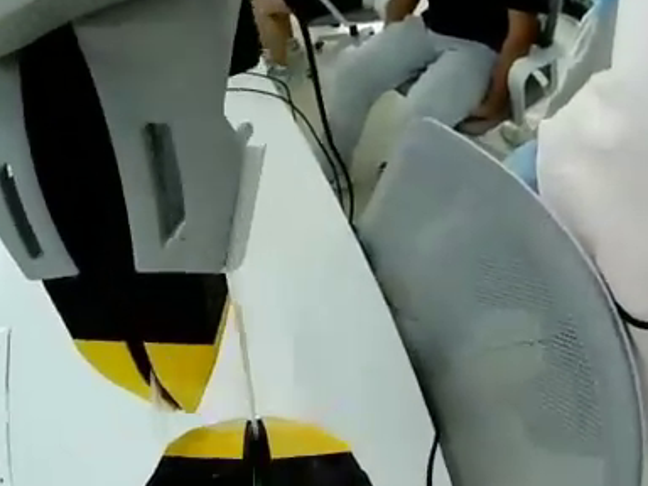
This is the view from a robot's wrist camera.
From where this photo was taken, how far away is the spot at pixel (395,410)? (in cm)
about 31.8 cm
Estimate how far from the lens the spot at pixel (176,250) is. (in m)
about 0.070 m
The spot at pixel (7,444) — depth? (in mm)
about 309 mm
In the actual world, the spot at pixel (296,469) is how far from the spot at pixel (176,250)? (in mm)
about 58 mm
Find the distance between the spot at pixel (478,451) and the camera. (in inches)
about 11.2 in
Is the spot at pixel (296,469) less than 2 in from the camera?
no
